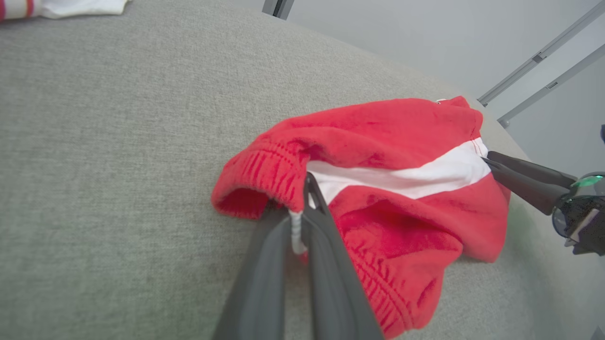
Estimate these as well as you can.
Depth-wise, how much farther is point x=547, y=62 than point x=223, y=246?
82.0 centimeters
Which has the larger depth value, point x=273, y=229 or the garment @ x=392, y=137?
the garment @ x=392, y=137
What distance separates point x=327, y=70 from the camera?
27.1 centimeters
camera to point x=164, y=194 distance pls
12.3 centimeters
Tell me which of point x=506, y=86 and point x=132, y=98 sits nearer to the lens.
point x=132, y=98
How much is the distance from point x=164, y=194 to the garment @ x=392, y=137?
16.0 centimeters
